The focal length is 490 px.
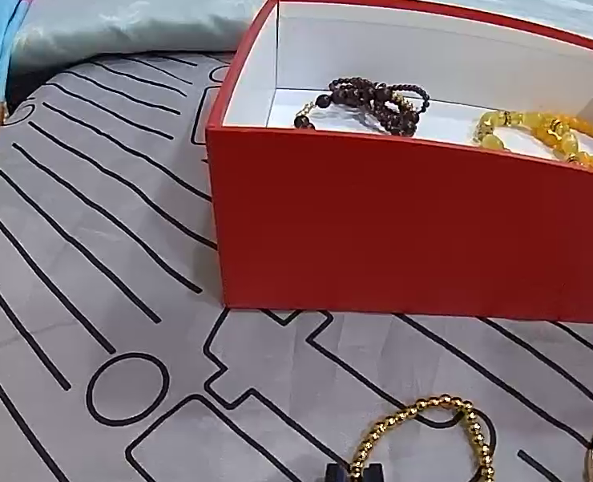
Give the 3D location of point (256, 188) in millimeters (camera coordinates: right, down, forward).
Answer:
(-11, -14, 130)

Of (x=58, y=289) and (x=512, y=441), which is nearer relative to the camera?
(x=512, y=441)

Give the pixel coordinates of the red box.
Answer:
[482,254]

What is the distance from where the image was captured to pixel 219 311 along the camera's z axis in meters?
0.162

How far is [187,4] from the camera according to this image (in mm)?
328

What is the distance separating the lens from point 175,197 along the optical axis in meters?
0.208

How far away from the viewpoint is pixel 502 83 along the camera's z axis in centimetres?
28.1

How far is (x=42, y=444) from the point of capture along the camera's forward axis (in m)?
0.122

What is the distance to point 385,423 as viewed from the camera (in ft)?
0.427

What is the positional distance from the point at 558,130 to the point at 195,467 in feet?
0.858

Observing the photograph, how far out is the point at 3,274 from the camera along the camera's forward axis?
0.568 feet

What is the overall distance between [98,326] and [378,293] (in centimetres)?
9.4

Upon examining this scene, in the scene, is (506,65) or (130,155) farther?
(506,65)

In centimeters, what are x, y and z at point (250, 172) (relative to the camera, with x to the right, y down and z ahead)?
(-1.2, -1.8, 12.7)

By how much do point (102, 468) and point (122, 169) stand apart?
146 millimetres

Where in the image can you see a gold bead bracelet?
(437, 463)

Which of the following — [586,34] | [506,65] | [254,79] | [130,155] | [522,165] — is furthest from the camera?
[586,34]

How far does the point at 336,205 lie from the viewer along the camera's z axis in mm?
132

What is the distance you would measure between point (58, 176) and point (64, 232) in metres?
0.047
